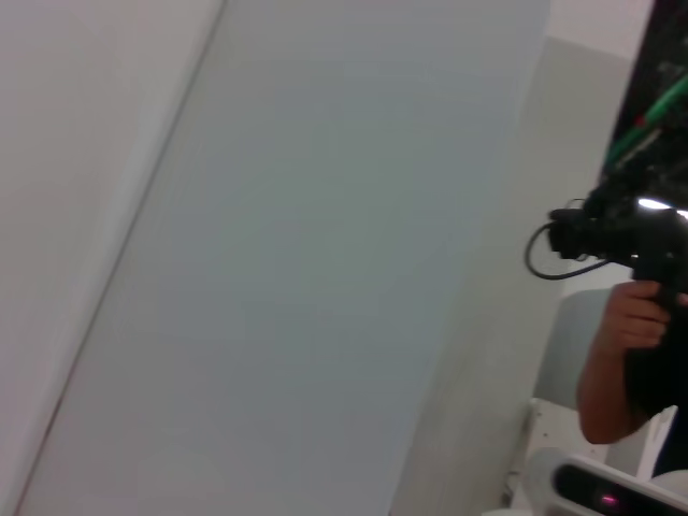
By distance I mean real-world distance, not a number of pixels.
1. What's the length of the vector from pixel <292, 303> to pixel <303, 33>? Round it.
32 centimetres.
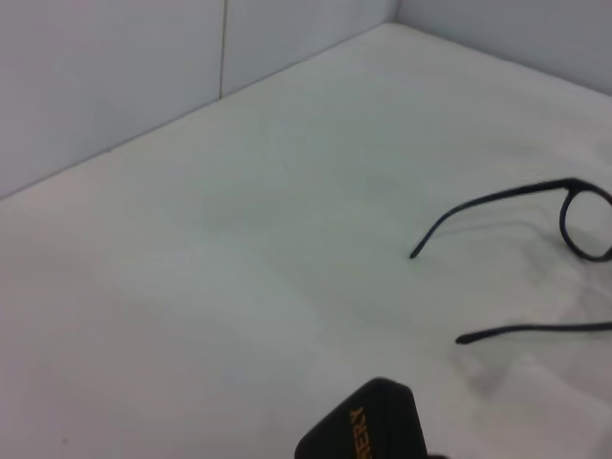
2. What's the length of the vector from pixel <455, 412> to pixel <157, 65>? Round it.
35 centimetres.
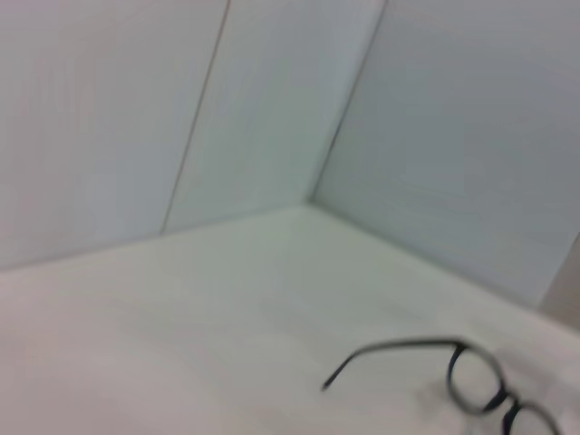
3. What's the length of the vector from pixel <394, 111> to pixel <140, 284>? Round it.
50 centimetres.
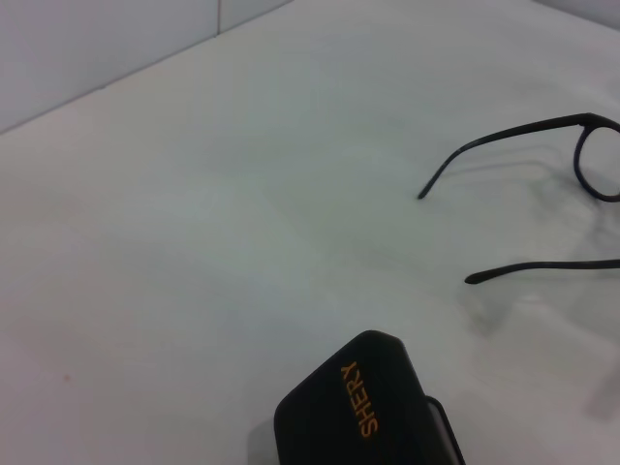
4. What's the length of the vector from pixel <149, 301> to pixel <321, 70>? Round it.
31 centimetres.
